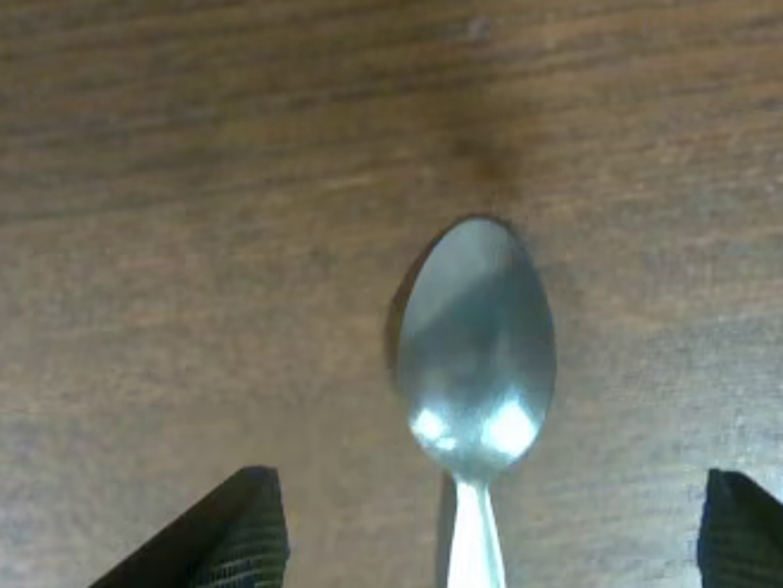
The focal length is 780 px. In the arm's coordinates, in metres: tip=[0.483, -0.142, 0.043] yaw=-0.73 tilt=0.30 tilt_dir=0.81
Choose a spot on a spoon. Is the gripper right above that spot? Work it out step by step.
Spoon: pixel (477, 322)
Going straight down, the gripper lands at: (481, 390)
Error right in the image ≈ -0.001 m
Error up in the image ≈ 0.012 m
Image right, in the arm's axes = (cos(yaw), sin(yaw)) = (cos(-0.73), sin(-0.73)) = (0.745, -0.667)
Image up, in the arm's axes = (-sin(yaw), cos(yaw)) = (0.667, 0.745)
Move = error right · image right + error up · image up = -0.001 · (0.745, -0.667) + 0.012 · (0.667, 0.745) = (0.007, 0.010) m
Target = tip + move = (0.483, -0.142) + (0.007, 0.010) = (0.490, -0.132) m
Length of the move = √(0.007² + 0.010²) = 0.012 m
Lined up (within 0.02 m)? 0.012 < 0.02, so yes
